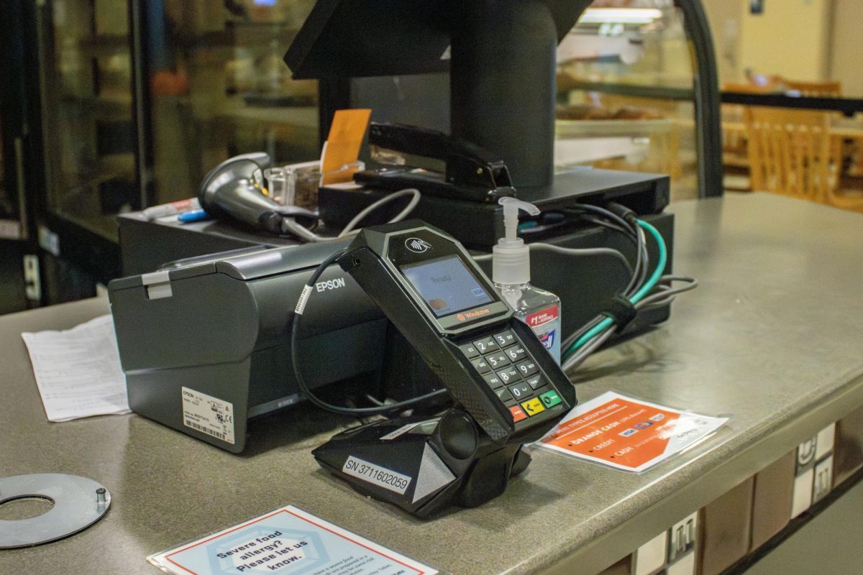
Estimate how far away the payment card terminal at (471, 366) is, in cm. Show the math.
Edges: (421, 221), (421, 518)
Physical size across the view ≈ 21.3 cm
Size in pixels = 518 - 221 = 297 px
Focal length ≈ 900 px
Distance from the camera = focal length × physical size / size in pixels = 900 × 21.3 / 297 = 64.5 cm
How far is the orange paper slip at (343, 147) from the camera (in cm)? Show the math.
Edges: (352, 108), (335, 184)
Physical size across the view ≈ 9.2 cm
Size in pixels = √((352 - 335)² + (184 - 108)²) = 78 px
Distance from the camera = focal length × physical size / size in pixels = 900 × 9.2 / 78 = 106.2 cm
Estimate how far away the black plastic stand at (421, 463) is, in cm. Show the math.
Edges: (334, 476), (522, 446)
Physical size across the view ≈ 13.8 cm
Size in pixels = √((522 - 334)² + (476 - 446)²) = 190 px
Distance from the camera = focal length × physical size / size in pixels = 900 × 13.8 / 190 = 65.4 cm
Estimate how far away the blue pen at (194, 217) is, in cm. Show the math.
Edges: (177, 219), (207, 213)
Physical size across the view ≈ 3.5 cm
Size in pixels = √((207 - 177)² + (219 - 213)²) = 31 px
Distance from the camera = focal length × physical size / size in pixels = 900 × 3.5 / 31 = 101.6 cm
